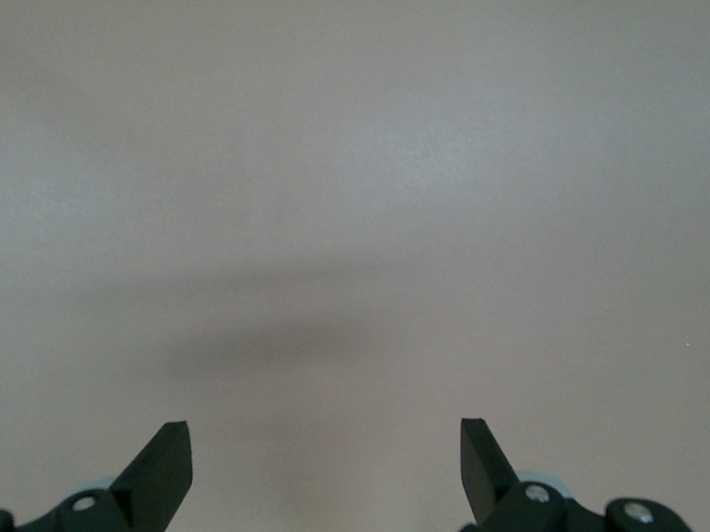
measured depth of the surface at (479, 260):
605 mm
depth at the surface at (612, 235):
593 mm
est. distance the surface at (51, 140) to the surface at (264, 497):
576 mm
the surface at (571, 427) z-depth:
632 mm
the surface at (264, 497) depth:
665 mm
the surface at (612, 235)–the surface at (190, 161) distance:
561 mm
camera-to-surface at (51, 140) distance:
606 mm
